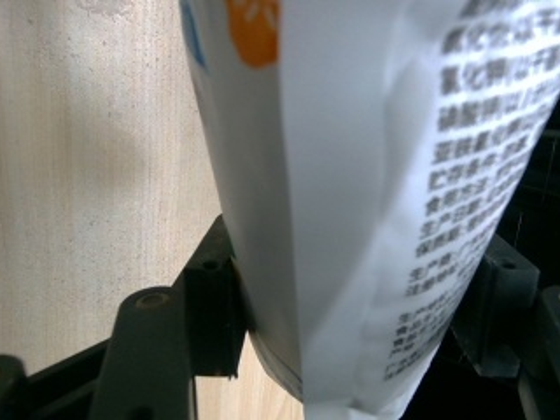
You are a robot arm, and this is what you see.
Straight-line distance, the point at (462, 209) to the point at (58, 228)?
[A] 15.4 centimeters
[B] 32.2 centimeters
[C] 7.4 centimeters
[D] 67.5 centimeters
[A] 15.4 centimeters
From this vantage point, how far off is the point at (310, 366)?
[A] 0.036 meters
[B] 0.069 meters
[B] 0.069 meters
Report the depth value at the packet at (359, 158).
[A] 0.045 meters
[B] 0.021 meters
[A] 0.045 meters
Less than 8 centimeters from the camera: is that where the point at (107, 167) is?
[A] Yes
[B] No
[B] No
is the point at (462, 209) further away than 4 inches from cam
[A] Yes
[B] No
[B] No
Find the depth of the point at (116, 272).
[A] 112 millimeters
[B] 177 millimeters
[B] 177 millimeters
